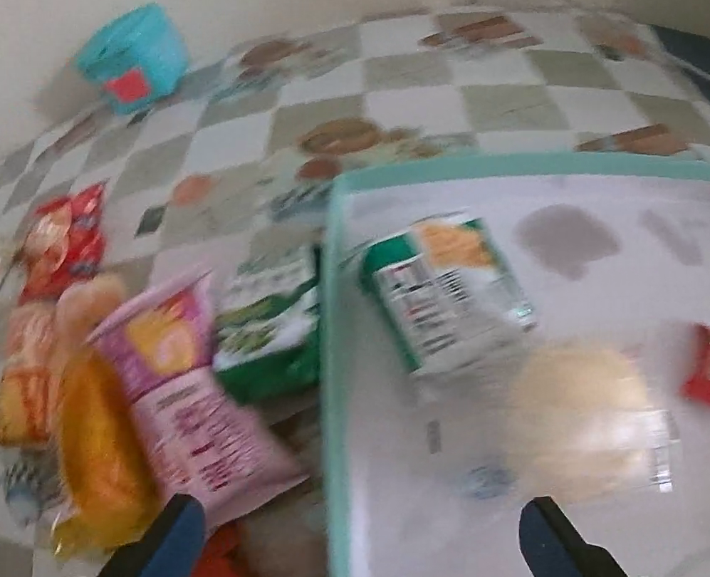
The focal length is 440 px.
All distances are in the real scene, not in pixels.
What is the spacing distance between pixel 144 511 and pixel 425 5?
18.04 inches

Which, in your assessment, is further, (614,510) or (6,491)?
(6,491)

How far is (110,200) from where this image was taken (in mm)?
299

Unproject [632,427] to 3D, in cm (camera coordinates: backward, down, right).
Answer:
(-11.0, 3.8, 8.6)

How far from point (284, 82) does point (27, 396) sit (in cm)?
29.2

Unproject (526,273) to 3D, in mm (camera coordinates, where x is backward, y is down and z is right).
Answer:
(-195, -9, 80)

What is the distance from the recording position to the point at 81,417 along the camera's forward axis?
14.9 centimetres

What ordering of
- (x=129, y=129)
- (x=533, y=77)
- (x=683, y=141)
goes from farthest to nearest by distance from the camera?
(x=129, y=129) → (x=533, y=77) → (x=683, y=141)

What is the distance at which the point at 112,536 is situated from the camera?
135mm

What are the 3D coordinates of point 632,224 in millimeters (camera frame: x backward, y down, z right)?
(-200, -41, 147)

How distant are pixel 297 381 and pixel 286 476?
1.47 inches

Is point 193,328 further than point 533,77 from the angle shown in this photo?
No

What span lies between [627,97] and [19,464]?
1.582 feet

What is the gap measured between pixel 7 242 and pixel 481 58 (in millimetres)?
421

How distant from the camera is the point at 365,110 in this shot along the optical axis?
0.287 m

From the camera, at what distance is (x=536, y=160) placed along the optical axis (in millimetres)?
200

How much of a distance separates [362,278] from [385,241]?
0.018 meters

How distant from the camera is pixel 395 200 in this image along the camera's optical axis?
0.219 m

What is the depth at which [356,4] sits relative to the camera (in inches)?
14.63

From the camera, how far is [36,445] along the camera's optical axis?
0.579 ft

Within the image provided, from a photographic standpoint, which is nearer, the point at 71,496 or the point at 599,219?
the point at 71,496

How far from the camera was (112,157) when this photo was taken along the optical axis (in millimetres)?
338

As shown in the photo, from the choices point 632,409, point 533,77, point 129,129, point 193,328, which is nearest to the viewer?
point 632,409
